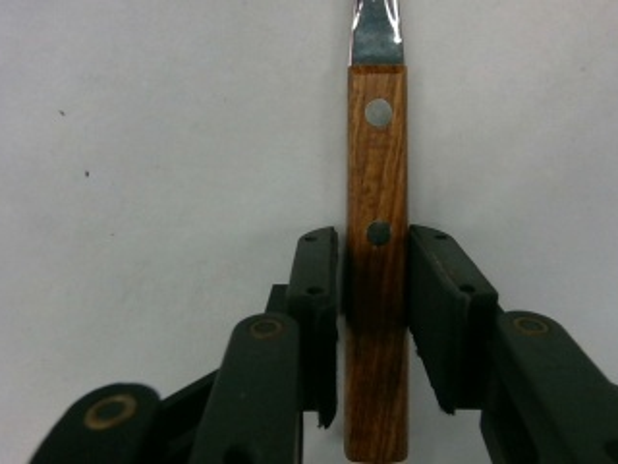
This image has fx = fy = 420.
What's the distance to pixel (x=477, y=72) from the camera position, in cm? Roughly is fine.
10cm

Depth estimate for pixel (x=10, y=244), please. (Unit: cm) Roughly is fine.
11cm

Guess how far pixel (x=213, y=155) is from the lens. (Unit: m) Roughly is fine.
0.11m

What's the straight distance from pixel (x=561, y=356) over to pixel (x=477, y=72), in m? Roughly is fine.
0.07m

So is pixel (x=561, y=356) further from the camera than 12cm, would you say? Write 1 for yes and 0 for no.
0

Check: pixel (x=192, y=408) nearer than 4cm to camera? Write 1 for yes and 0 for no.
0

